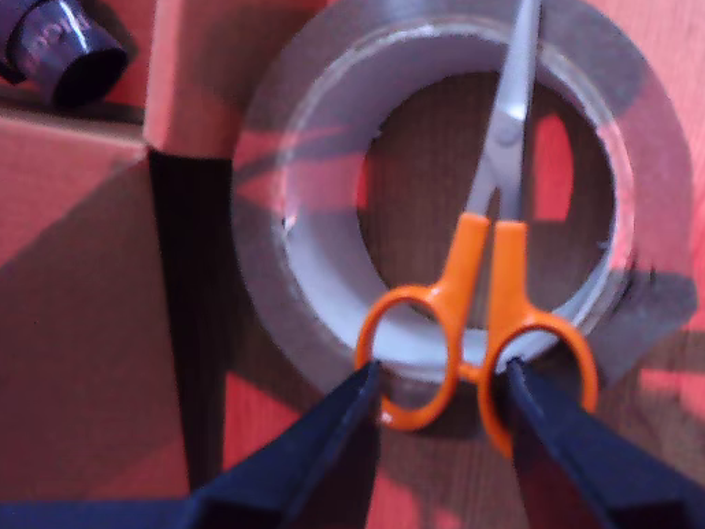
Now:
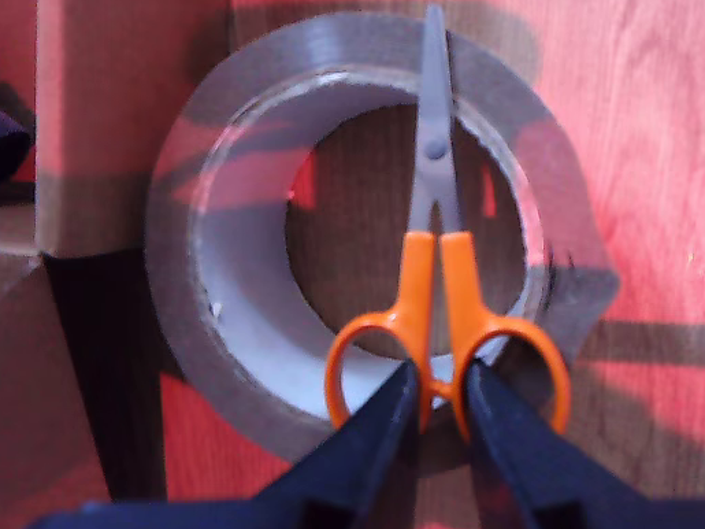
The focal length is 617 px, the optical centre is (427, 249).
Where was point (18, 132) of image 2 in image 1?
[117, 49]
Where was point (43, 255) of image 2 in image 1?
[149, 148]
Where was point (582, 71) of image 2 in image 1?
[693, 20]
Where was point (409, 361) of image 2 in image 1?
on the gripper
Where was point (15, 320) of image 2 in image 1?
[118, 208]
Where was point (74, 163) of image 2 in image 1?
[187, 60]
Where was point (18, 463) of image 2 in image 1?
[103, 354]
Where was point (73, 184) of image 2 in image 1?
[184, 80]
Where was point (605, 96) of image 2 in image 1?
out of view
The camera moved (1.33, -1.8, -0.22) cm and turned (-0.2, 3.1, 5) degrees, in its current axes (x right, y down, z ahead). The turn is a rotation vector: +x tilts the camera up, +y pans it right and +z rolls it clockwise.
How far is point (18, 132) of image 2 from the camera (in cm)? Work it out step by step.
Match in image 1: (117, 49)
Lens distortion: small
With the camera's turn undone = (117, 49) rotated by (0.2, -3.1, -5) degrees = (57, 71)
Disparity in y = 71 - 132 = -61 px
Pixels from centre = 71 - 249 = -178 px
Depth = (focal length * move down - pixels from centre * move ahead) / disparity = (617 * (-1.8) - (-178) * (-0.22)) / (-61) = (-1110.6 - 39.16) / (-61) = -1149.76 / (-61) = 18.8 cm
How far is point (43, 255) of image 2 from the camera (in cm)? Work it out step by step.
Match in image 1: (149, 148)
Lens distortion: small
With the camera's turn undone = (149, 148) rotated by (0.2, -3.1, -5) degrees = (100, 170)
Disparity in y = 170 - 255 = -85 px
Pixels from centre = 170 - 249 = -79 px
Depth = (focal length * move down - pixels from centre * move ahead) / disparity = (617 * (-1.8) - (-79) * (-0.22)) / (-85) = (-1110.6 - 17.38) / (-85) = -1127.98 / (-85) = 13.3 cm
